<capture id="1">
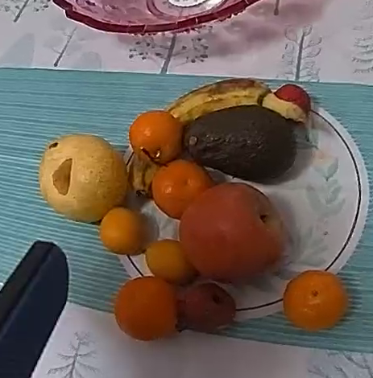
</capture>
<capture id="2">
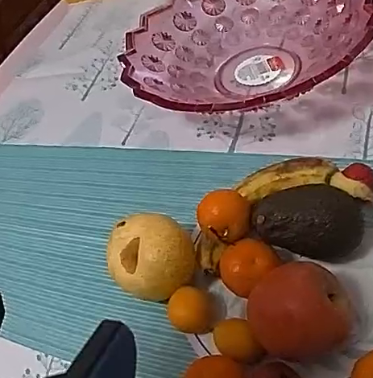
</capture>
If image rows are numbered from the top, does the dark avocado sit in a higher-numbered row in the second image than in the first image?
Yes
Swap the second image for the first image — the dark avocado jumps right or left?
Left
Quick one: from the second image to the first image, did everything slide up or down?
Up
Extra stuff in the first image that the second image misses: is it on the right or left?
Right
